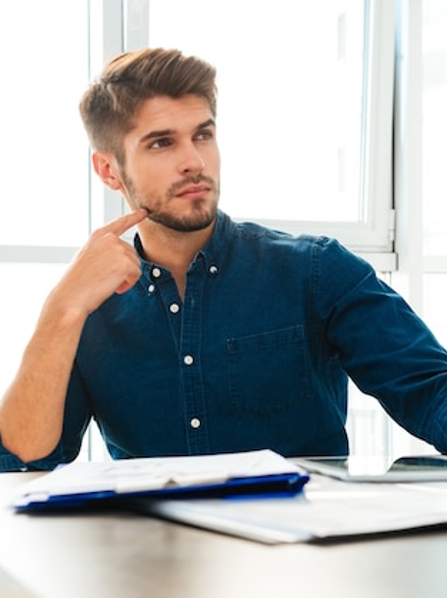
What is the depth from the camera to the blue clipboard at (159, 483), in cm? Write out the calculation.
Edge pixels: (17, 494), (308, 473)
True size across the line of sight ≈ 24.2 cm
Size in the image = √((308 - 17)² + (494 - 473)²) = 292 px
Focal length ≈ 1050 px
Depth = focal length × true size / size in the image = 1050 × 24.2 / 292 = 87.0 cm
